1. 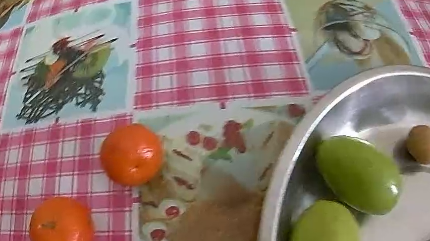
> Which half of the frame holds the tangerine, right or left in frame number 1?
Left
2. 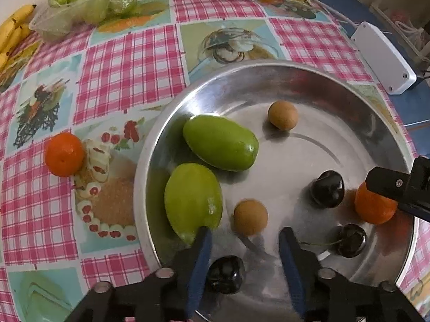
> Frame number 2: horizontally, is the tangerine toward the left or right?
Left
